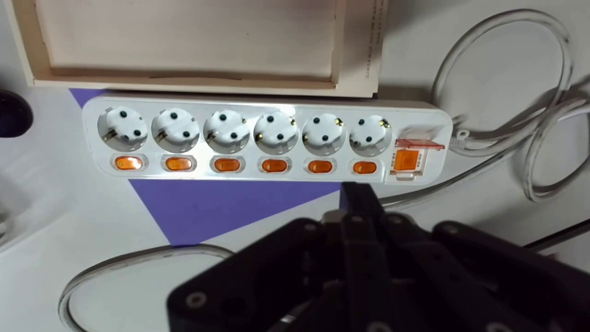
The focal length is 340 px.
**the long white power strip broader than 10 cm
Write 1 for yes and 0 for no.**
0

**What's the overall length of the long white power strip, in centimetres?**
31.8 cm

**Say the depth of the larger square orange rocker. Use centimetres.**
31.7 cm

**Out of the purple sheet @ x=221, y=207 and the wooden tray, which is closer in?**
the wooden tray

